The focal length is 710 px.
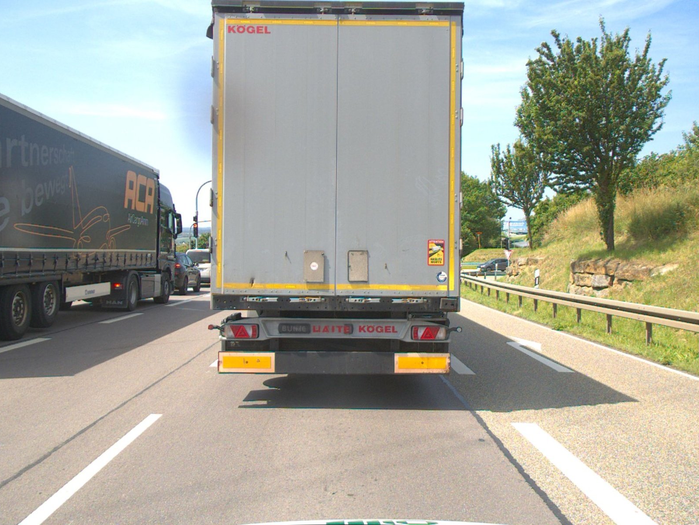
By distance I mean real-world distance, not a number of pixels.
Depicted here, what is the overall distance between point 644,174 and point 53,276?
2530 cm

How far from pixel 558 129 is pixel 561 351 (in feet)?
36.9

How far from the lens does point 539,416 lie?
7.09 m

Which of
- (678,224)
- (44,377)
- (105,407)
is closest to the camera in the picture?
(105,407)

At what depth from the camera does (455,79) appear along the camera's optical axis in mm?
7097

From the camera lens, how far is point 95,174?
15877 millimetres

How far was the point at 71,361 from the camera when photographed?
10.2m

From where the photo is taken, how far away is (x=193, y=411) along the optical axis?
7.06m

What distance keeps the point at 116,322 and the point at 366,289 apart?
35.6 feet

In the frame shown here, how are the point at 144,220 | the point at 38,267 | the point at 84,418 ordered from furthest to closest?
the point at 144,220
the point at 38,267
the point at 84,418

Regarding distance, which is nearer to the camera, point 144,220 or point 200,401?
point 200,401

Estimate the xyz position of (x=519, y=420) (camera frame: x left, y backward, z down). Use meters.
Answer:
(-1.68, -7.00, 1.49)

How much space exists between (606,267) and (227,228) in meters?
17.7

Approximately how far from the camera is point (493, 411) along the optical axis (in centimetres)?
735

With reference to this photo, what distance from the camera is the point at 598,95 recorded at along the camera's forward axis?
2088cm

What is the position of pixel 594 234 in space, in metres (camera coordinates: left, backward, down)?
(-10.18, -29.39, -1.10)

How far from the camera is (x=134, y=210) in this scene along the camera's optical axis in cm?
1910

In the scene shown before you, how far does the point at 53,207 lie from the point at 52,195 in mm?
306

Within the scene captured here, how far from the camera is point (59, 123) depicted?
13877 millimetres

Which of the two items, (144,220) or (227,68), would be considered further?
(144,220)

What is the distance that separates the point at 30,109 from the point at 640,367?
11233 millimetres

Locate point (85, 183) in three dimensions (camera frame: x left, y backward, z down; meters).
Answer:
(5.75, -15.32, -1.64)
